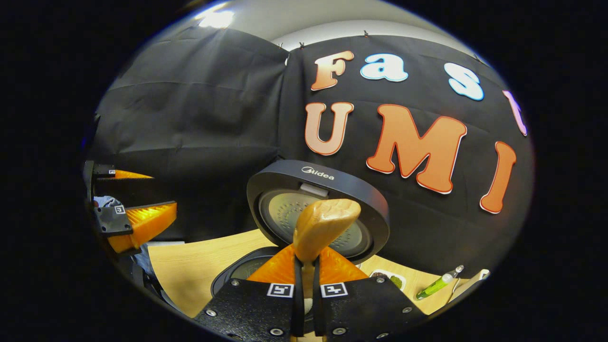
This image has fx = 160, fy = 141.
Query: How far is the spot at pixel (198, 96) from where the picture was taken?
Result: approx. 592 millimetres
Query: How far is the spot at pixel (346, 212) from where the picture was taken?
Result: approx. 86 millimetres
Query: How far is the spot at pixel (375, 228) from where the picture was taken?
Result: approx. 144 millimetres
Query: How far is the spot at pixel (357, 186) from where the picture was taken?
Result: approx. 146 millimetres
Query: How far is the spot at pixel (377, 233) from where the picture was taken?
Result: approx. 148 millimetres
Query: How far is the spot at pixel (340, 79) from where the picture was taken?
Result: approx. 616 millimetres
